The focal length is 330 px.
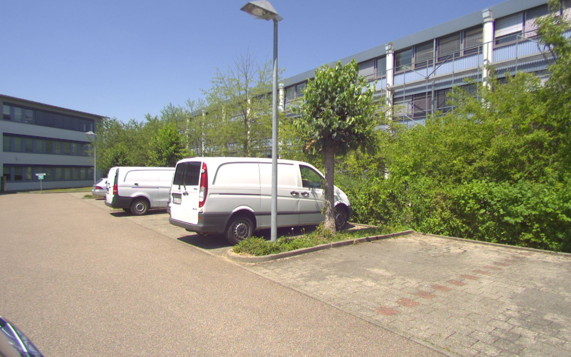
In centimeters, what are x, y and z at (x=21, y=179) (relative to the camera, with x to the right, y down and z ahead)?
(-3109, 9, 3823)

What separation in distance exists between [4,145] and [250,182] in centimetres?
3985

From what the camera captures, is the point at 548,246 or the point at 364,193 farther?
the point at 364,193

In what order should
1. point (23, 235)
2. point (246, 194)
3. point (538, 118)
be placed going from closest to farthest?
point (246, 194) → point (538, 118) → point (23, 235)

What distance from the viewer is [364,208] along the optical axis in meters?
9.92

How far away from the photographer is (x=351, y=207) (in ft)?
30.2

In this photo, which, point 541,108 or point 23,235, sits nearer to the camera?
point 541,108

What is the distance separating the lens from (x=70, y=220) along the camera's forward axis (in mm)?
11712

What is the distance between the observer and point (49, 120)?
3934 cm

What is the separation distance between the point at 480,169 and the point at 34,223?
45.0 ft

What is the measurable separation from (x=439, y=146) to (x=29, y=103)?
141ft

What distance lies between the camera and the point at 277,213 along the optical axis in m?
6.22

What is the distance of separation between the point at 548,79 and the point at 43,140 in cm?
4661

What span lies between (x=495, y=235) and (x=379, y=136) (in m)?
3.34

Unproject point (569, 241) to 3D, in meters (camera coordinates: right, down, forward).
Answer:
(5.50, 1.19, 6.50)

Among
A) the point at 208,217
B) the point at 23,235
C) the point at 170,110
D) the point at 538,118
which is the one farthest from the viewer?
the point at 170,110

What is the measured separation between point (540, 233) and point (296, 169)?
5.18m

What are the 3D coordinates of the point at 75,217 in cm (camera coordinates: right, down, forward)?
(-818, 147, 1268)

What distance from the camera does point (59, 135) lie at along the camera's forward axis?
4063 centimetres

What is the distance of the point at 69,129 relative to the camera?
138ft

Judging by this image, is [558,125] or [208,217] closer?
[208,217]

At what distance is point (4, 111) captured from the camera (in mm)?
34127

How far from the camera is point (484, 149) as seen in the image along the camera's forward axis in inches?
309
